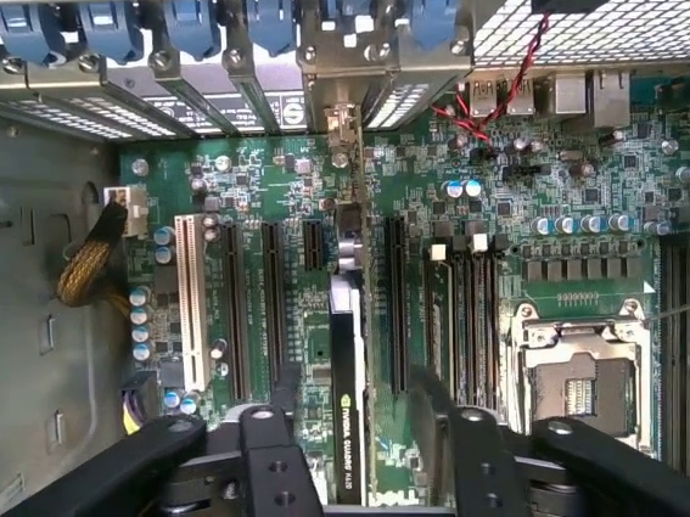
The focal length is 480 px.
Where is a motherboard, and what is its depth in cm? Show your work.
Location: (512, 273)
Endpoints: (134, 341), (663, 274)
Span in pixels = √((663 - 134)² + (341 - 274)²) = 533 px
True span ≈ 27.1 cm
Distance from the camera = focal length × true span / span in pixels = 480 × 27.1 / 533 = 24.4 cm
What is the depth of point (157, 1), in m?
0.12
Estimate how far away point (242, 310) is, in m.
0.24
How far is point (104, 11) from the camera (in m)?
0.11
